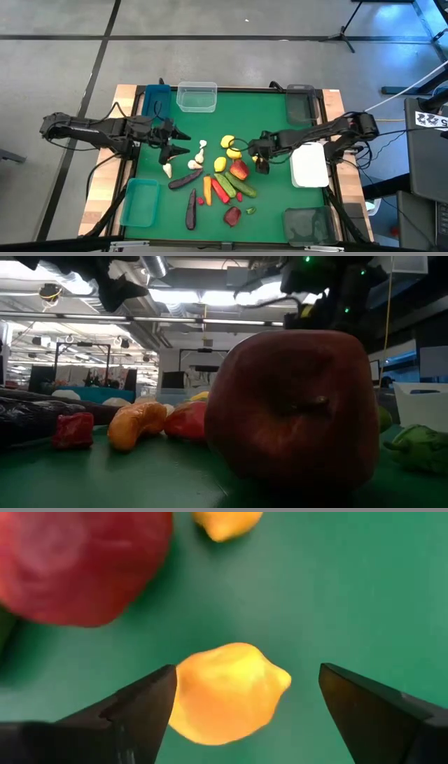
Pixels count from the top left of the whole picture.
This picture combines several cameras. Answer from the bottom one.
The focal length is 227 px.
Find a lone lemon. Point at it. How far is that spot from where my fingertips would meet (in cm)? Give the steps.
Where the fingertips would meet: pixel (244, 677), depth ≈ 10.9 cm
Lone lemon: pixel (225, 691), depth ≈ 12.1 cm
Forward = object depth − fingertip depth = 12.1 − 10.9 = 1.2 cm
Right of the fingertips ≈ -0.9 cm
Down from the fingertips ≈ 1.0 cm
Distance = √(forward² + right² + down²) = √(1.2² + (-0.9)² + 1.0²) = 1.8 cm
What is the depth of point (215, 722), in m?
0.124
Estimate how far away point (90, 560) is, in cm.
8.9
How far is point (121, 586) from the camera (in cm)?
10.6
